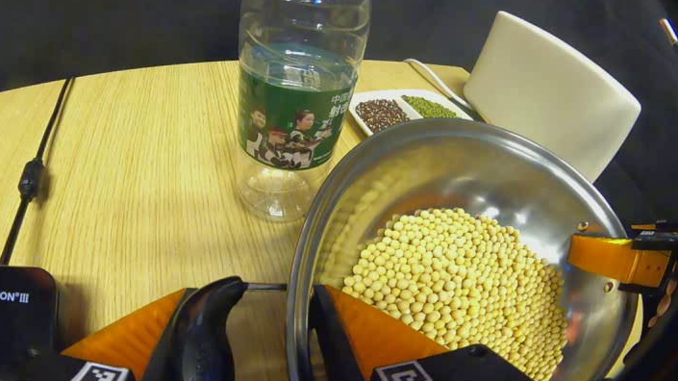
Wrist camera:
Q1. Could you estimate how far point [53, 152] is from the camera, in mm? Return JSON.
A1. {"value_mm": 187}

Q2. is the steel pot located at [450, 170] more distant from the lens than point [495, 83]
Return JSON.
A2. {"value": false}

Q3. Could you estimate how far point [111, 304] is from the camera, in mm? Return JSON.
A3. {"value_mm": 140}

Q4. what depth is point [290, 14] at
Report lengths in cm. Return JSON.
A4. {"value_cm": 11.1}

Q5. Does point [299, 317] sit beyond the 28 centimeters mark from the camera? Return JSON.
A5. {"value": false}

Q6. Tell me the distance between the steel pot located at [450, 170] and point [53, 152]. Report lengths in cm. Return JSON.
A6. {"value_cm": 34.4}

